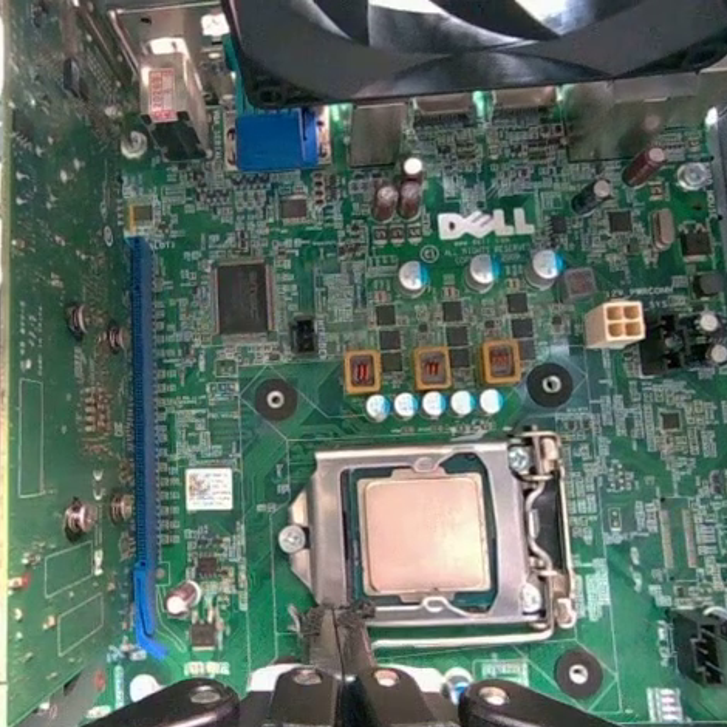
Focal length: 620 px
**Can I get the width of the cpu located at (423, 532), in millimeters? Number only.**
32

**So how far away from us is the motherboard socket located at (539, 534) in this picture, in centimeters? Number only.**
15.8

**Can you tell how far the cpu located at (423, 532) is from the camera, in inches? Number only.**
6.2

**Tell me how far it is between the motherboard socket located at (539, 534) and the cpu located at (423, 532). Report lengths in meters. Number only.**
0.031

